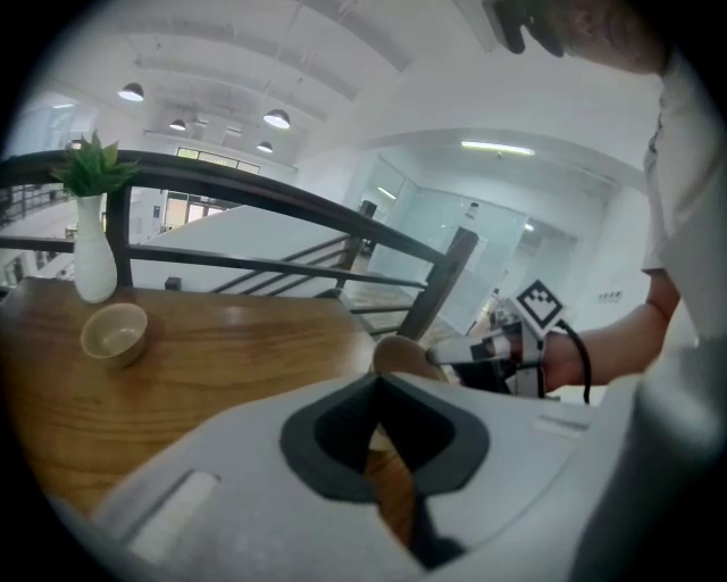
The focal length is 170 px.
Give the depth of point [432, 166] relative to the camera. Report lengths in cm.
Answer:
340
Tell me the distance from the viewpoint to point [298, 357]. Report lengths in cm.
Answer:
30
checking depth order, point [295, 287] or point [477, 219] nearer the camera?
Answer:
point [295, 287]
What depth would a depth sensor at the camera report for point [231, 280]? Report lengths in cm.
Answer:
159
